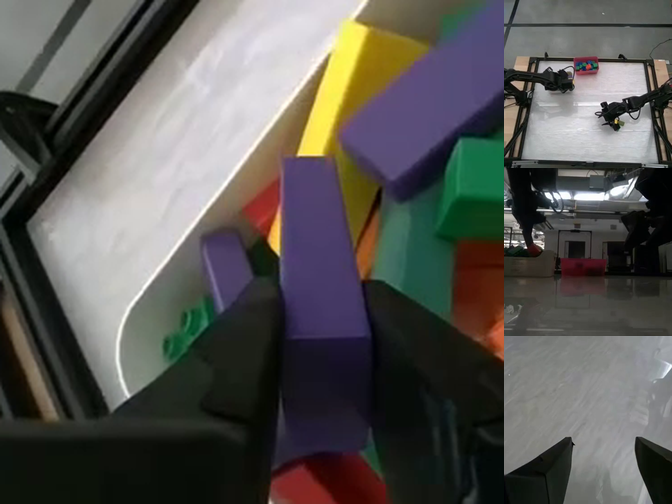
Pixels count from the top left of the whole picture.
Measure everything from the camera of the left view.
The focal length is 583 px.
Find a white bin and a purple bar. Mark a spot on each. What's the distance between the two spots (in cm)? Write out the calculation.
White bin: pixel (176, 280), depth ≈ 21.3 cm
Purple bar: pixel (318, 304), depth ≈ 9.2 cm
Gap across the image ≈ 3.9 cm
Depth gap = 21.3 - 9.2 = 12.1 cm
Total distance = √(gap across the image² + depth gap²) = √(3.9² + 12.1²) = 12.7 cm
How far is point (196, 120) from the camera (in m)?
0.315
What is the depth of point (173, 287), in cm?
21.4
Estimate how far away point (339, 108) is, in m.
0.169
